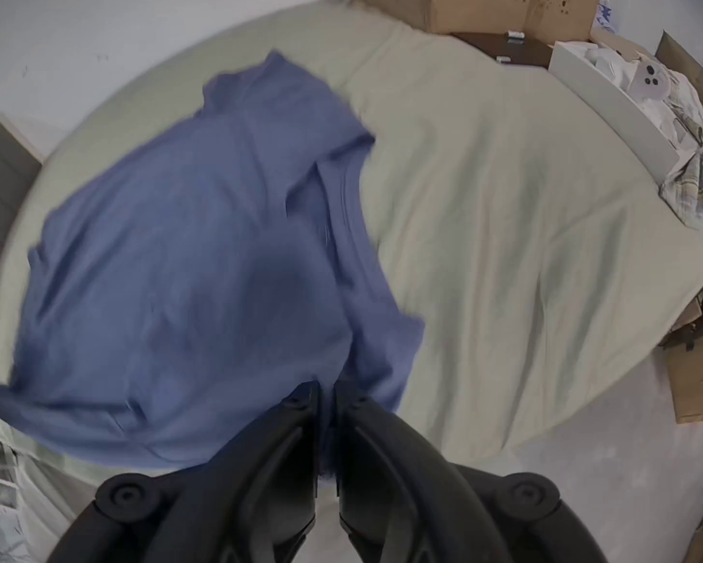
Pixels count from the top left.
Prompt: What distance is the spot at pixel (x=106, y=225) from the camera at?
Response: ~26.0 cm

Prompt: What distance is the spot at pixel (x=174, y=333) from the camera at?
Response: ~18.9 cm

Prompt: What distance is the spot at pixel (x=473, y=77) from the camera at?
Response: ~29.8 cm

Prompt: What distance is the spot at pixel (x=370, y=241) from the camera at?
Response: ~20.9 cm

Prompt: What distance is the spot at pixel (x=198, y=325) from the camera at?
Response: ~18.9 cm

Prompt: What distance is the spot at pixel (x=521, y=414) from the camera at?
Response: ~15.2 cm

